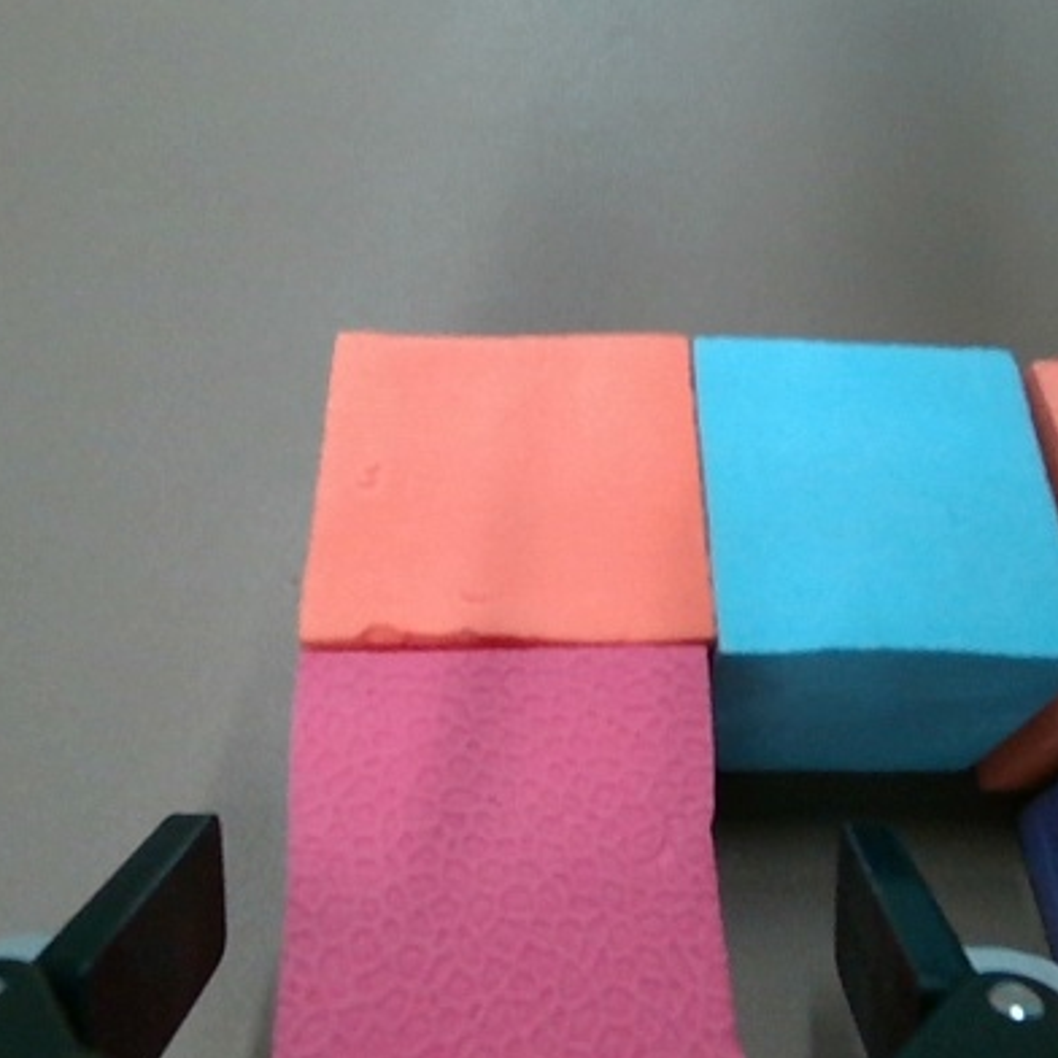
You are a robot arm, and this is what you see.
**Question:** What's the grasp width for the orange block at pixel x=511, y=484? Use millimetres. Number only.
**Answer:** 61

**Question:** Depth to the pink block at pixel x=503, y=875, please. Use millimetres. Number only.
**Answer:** 135

